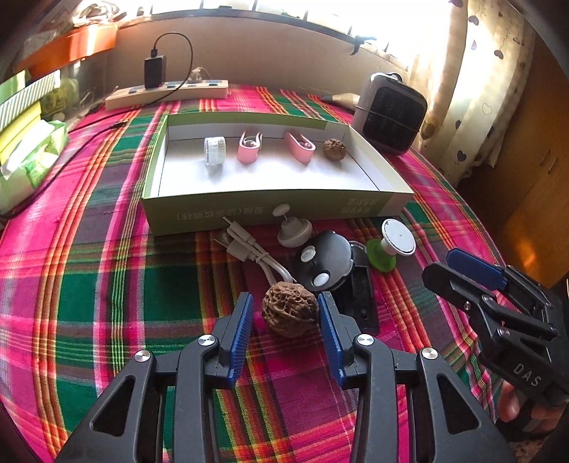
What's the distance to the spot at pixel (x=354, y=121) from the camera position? 31.1 centimetres
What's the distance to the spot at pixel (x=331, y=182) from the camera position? 22.6 centimetres
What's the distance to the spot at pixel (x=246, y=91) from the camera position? 39.9 centimetres
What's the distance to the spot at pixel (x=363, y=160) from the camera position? 25.6 centimetres
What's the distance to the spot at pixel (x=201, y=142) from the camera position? 21.8 centimetres
